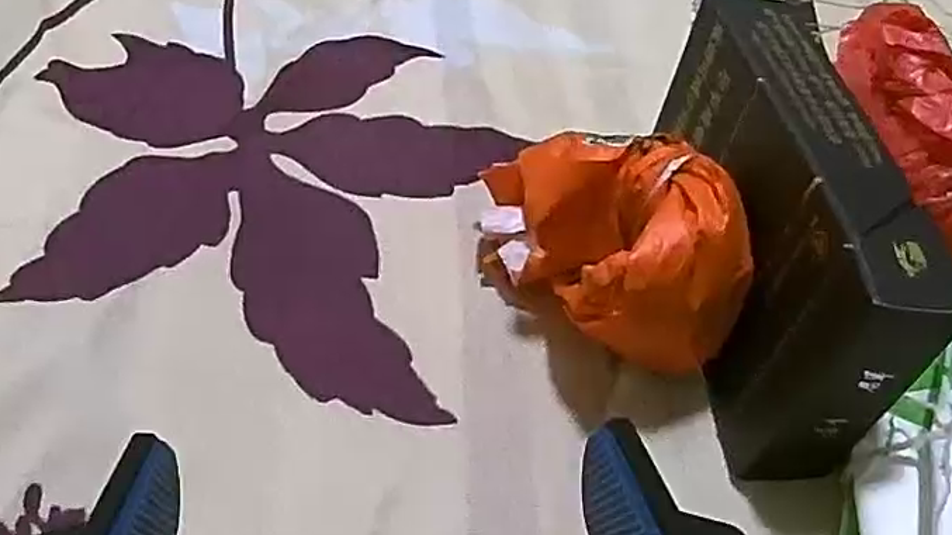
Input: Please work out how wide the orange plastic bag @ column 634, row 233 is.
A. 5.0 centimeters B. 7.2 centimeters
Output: A
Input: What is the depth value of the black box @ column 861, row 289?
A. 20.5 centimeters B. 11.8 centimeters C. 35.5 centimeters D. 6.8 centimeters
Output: B
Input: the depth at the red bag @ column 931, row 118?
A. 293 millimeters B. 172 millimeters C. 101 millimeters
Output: B
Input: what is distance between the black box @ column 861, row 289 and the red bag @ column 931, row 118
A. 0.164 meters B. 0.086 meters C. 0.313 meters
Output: B
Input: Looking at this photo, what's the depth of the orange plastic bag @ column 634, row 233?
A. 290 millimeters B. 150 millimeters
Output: B
